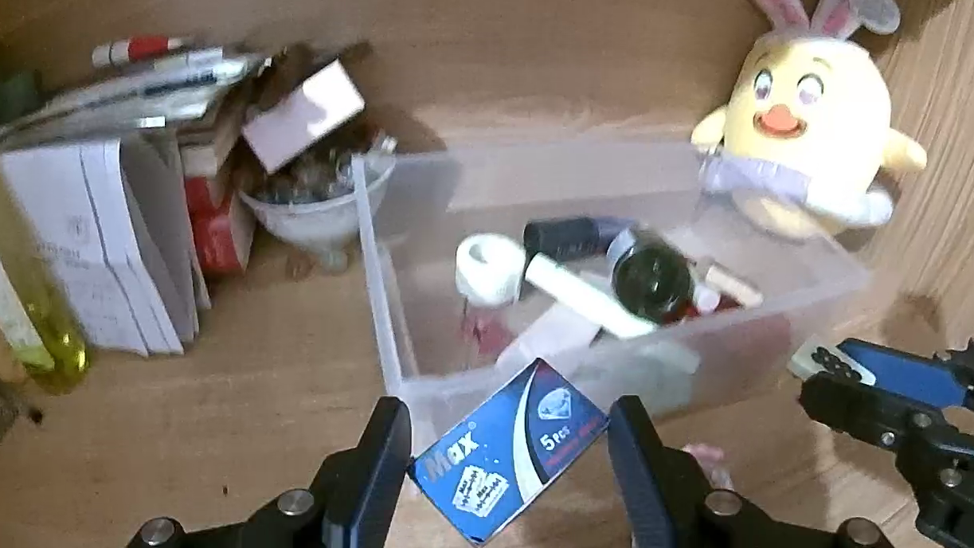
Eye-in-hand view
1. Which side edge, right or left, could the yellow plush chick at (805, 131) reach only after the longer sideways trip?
left
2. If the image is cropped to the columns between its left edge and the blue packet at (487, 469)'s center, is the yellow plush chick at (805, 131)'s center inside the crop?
no
